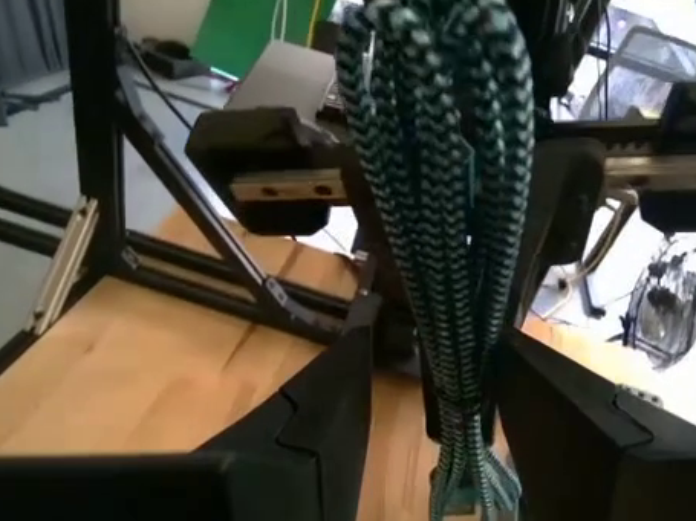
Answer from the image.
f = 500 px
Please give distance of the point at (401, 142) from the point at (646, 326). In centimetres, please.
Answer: 226.5
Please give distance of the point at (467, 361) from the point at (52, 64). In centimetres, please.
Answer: 339.8
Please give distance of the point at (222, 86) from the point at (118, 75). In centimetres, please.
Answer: 313.6
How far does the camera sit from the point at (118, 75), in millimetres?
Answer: 486
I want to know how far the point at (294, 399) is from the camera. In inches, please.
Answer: 2.8
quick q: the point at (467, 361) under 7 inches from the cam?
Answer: yes
